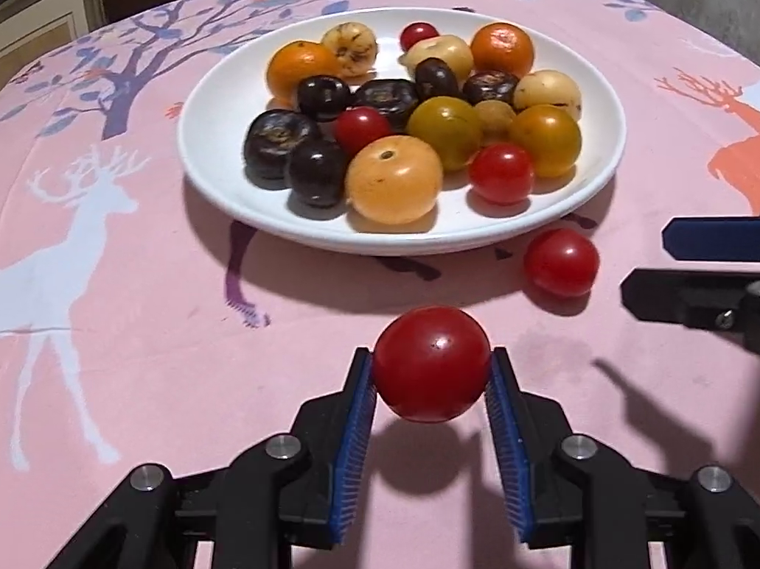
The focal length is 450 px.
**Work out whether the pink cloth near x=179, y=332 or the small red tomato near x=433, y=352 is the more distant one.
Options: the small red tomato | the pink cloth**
the pink cloth

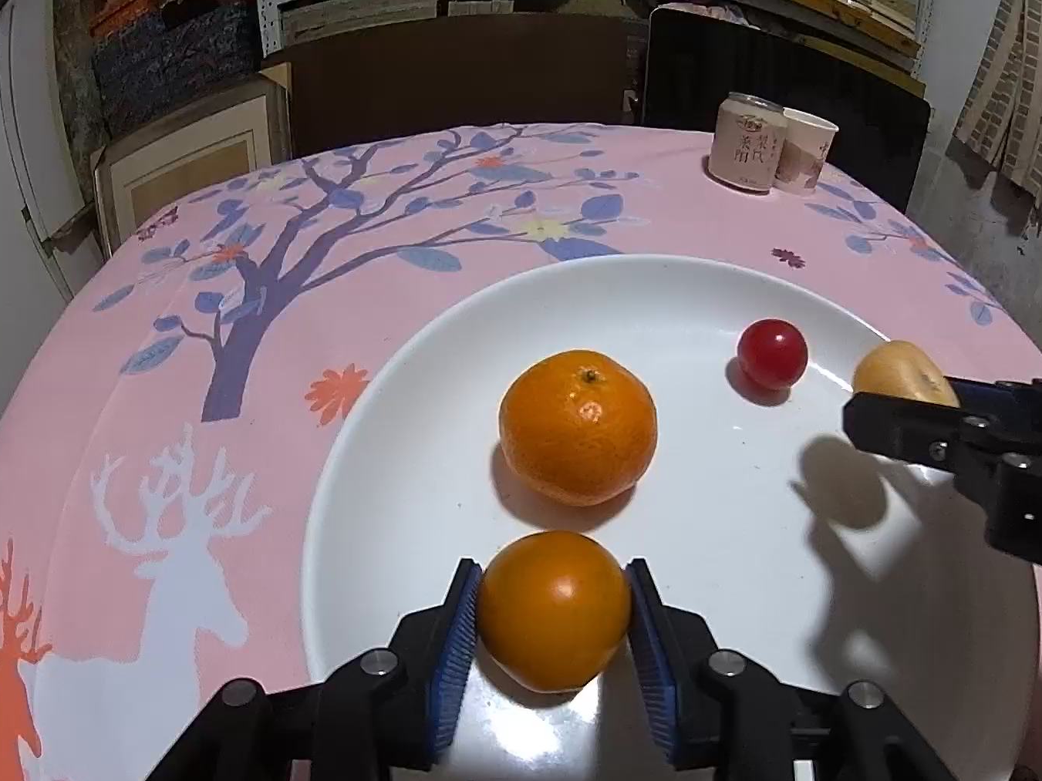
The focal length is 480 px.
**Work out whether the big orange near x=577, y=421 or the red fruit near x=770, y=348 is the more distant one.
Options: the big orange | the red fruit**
the red fruit

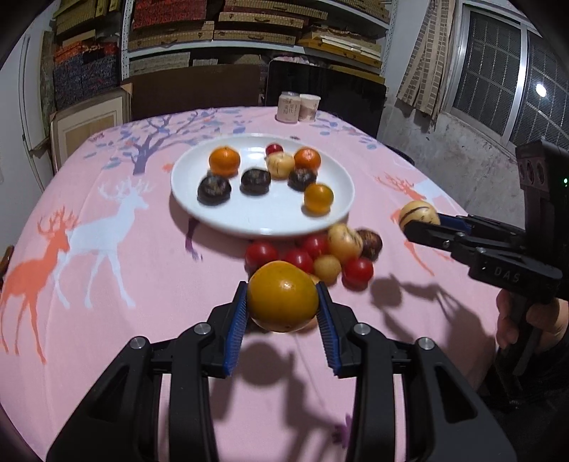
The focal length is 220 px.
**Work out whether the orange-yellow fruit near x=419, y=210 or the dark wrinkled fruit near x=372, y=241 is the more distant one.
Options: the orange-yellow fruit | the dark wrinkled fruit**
the dark wrinkled fruit

